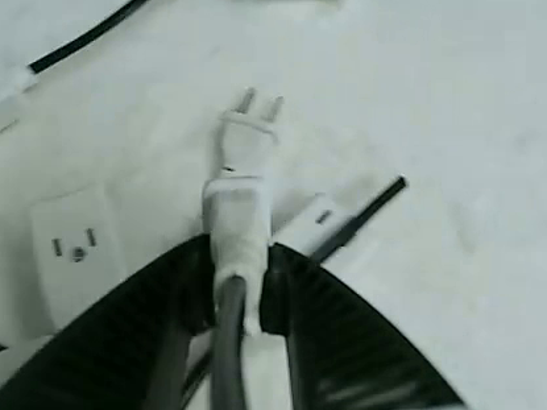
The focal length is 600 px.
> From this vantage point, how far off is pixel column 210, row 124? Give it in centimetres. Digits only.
25.9
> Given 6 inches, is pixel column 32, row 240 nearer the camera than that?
No
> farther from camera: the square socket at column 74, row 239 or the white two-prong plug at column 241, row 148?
white two-prong plug
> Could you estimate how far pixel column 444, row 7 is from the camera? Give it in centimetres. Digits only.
29.3
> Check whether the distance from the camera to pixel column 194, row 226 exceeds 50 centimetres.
No
